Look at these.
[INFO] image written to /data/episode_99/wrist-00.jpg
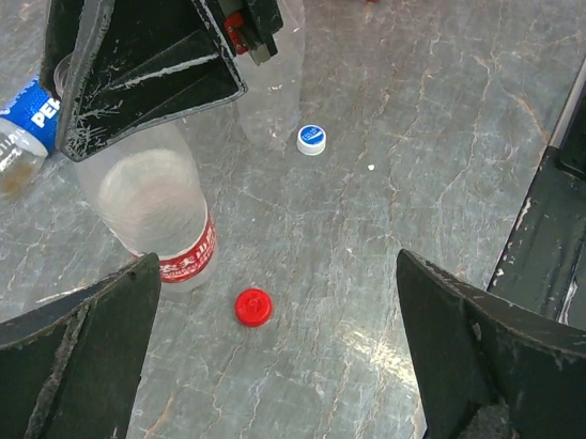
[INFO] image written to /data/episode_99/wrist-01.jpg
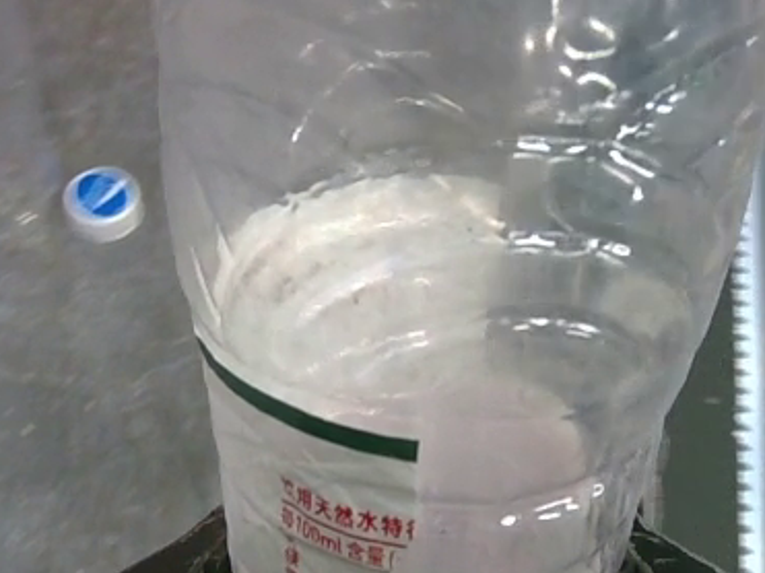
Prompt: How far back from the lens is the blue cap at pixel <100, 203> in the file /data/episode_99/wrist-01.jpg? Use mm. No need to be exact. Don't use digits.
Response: three hundred sixty-three millimetres

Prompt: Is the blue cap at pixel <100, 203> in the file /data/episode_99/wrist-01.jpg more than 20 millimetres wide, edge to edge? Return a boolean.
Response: true

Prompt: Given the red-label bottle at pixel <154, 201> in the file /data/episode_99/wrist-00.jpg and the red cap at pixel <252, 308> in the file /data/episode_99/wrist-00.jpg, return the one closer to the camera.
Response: the red-label bottle

